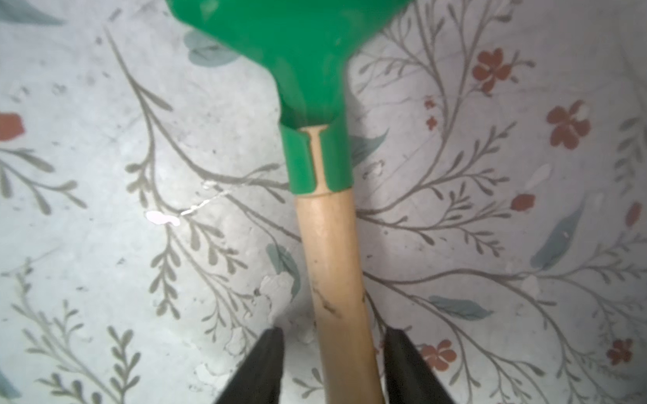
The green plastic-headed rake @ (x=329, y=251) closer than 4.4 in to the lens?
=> yes
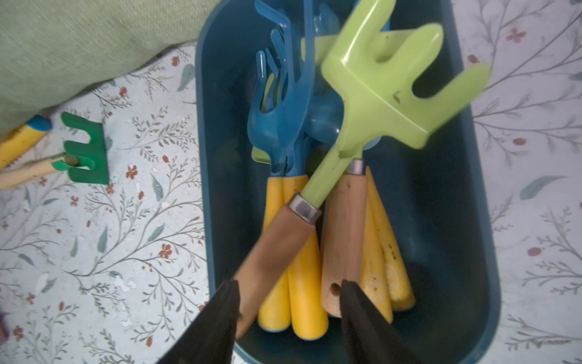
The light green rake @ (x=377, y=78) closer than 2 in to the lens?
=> no
